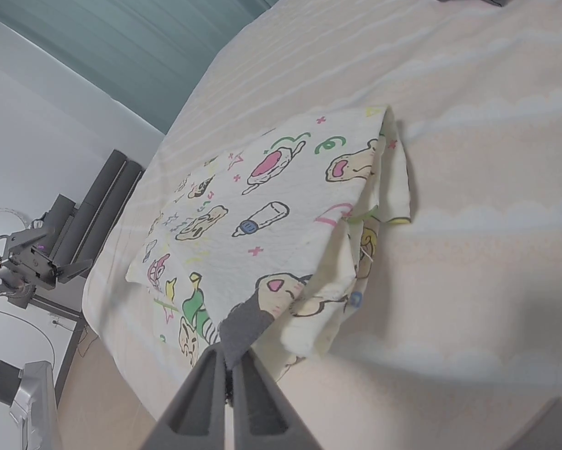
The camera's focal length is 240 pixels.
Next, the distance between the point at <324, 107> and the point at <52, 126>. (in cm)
Best guess: 263.2 cm.
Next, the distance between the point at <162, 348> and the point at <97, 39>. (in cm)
Best guess: 228.4 cm.
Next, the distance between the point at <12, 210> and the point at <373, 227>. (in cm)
Best guess: 255.3 cm.
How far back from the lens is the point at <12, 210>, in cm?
It's about 119.1 cm away.
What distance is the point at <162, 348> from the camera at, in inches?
About 8.5 in.
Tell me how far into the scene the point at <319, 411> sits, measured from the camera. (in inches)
Estimated at 4.5 in.
